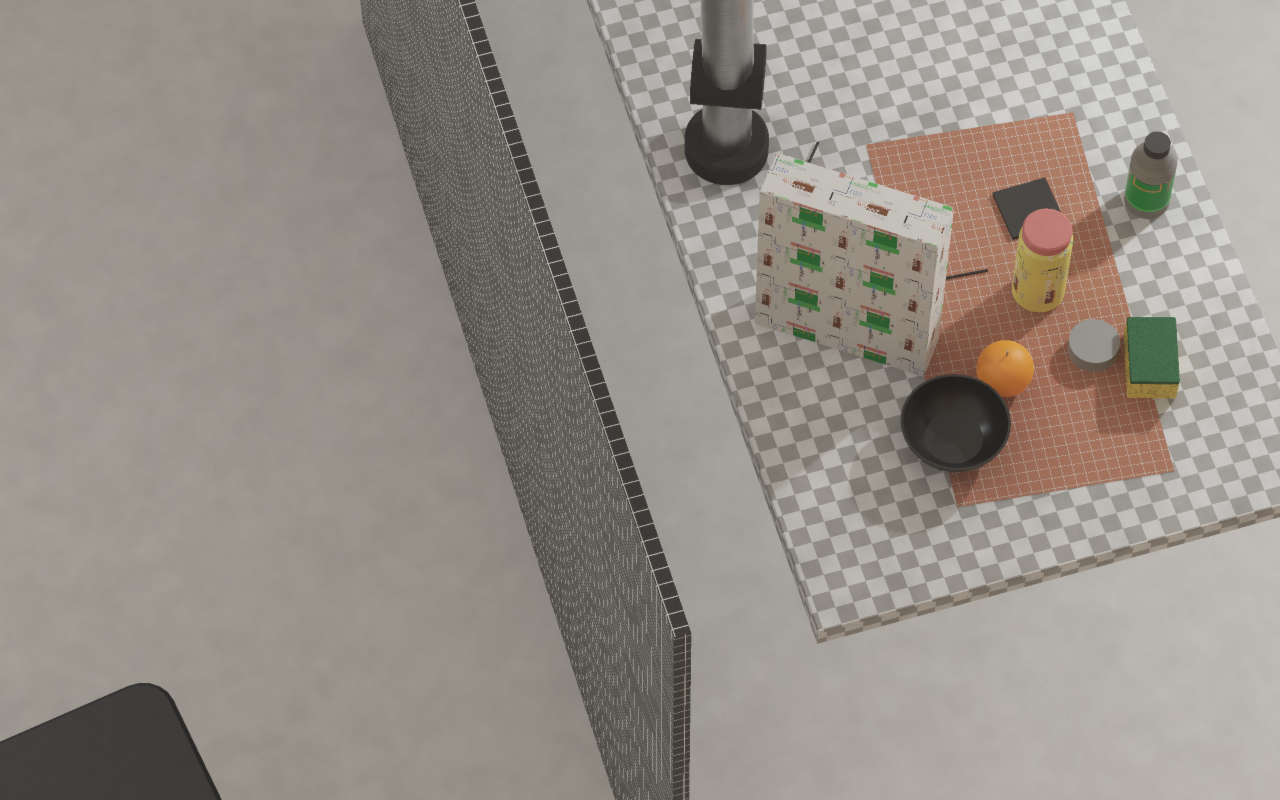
> Is the jar @ 1042,260 less than 30 feet away from where the picture was taken?
Yes
> I want to know how far the box @ 851,264 is from the camera. Answer in a sentence.
It's roughly 15.0 feet from the lens.
> What distance is there between the tile @ 1023,203 and the cylinder @ 1093,345? Tell me briefly.
Best guess: 0.7 feet.
> Quick one: how much further out is the surface at 286,201 than the cylinder @ 1093,345? Tell me briefly.
by 3.8 feet
